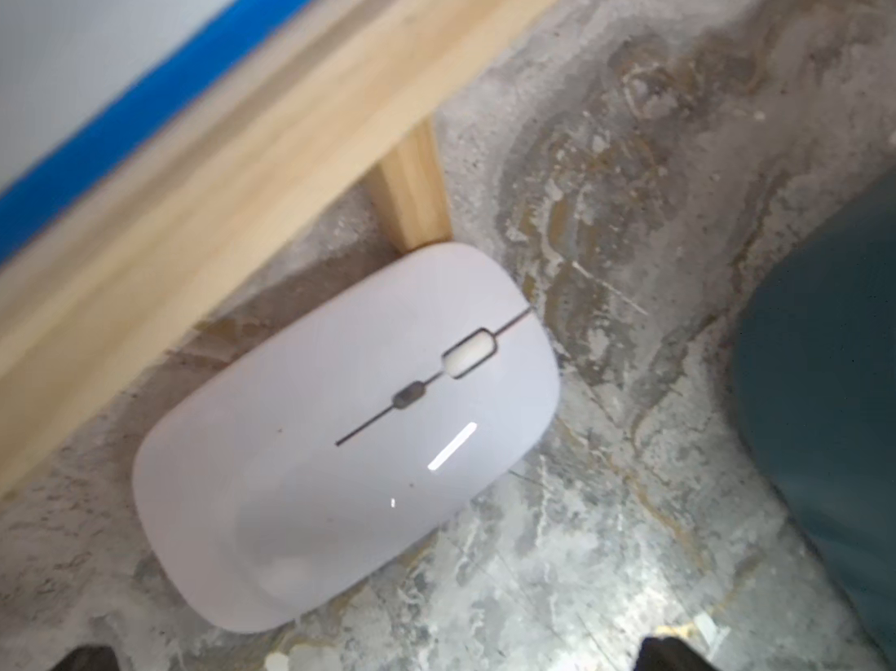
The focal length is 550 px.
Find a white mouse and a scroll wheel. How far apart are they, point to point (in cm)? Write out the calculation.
White mouse: pixel (338, 442), depth ≈ 12.3 cm
Scroll wheel: pixel (474, 347), depth ≈ 13.0 cm
Gap across the image ≈ 3.7 cm
Depth gap = 13.0 − 12.3 = 0.7 cm
Total distance = √(gap across the image² + depth gap²) = √(3.7² + 0.7²) = 3.8 cm
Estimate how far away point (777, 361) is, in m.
0.133
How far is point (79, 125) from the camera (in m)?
0.058
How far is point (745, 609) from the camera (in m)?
0.153
